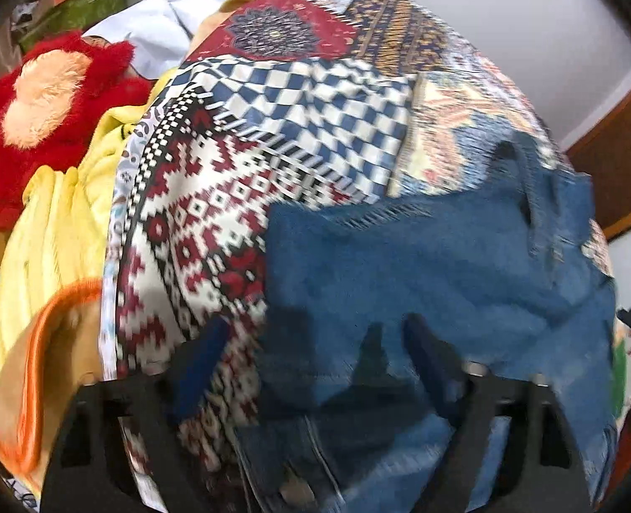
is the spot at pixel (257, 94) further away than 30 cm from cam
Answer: No.
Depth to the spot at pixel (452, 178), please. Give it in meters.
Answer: Roughly 0.20 m.
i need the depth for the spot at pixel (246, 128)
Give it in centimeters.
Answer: Roughly 15 cm.
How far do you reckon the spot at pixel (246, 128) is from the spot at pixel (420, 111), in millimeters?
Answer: Roughly 156 mm.
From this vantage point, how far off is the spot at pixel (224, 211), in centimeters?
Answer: Roughly 14 cm.
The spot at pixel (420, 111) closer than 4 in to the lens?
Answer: No.
